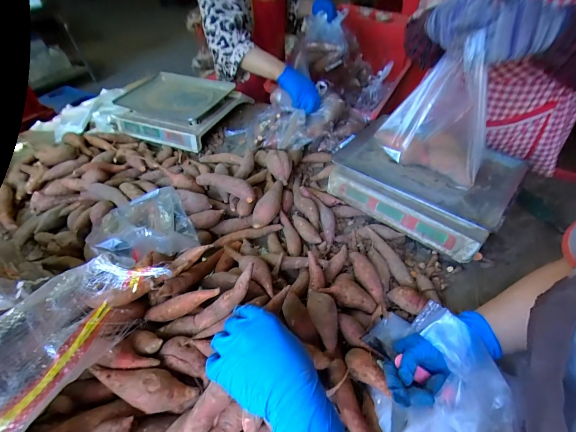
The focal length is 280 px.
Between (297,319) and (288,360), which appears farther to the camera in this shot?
(297,319)

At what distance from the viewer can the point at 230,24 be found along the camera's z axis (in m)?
0.757

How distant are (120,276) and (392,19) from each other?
1351 mm

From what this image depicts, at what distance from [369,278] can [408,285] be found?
6.9cm

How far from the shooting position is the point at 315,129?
73.6 centimetres

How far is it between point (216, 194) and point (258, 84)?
494 millimetres

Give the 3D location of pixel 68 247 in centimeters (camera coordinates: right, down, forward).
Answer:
(-45.3, 6.4, 58.2)

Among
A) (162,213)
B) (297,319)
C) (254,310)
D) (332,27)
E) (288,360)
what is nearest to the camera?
(288,360)

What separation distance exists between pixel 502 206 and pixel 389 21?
1005mm

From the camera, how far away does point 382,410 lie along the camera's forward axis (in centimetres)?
36.2

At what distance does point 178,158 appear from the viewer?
817 millimetres

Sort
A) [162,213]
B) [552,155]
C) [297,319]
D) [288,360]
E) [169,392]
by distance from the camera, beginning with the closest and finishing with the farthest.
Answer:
[288,360], [169,392], [297,319], [162,213], [552,155]

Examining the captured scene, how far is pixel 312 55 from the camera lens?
958 mm

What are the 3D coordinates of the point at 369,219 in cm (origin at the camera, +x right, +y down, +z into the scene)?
(18.4, 0.8, 64.0)

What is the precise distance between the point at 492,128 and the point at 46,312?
2.902 feet

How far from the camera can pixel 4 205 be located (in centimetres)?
69.6

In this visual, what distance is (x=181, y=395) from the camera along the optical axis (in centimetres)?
35.5

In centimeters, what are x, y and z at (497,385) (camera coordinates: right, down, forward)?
(22.8, 18.4, 30.6)

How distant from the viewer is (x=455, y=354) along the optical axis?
0.982ft

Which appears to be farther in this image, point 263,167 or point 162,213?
point 263,167

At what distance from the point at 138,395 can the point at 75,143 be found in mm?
767

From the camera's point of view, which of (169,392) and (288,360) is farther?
(169,392)

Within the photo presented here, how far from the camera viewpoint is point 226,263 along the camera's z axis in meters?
0.553
